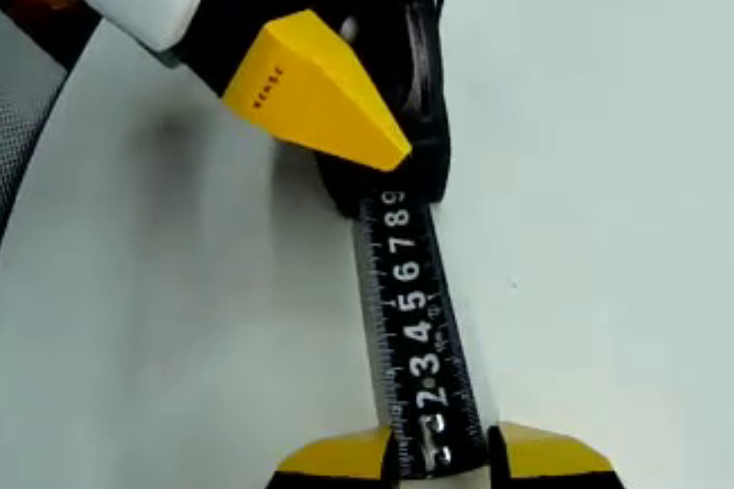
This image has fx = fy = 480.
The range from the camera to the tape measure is 0.13 meters.
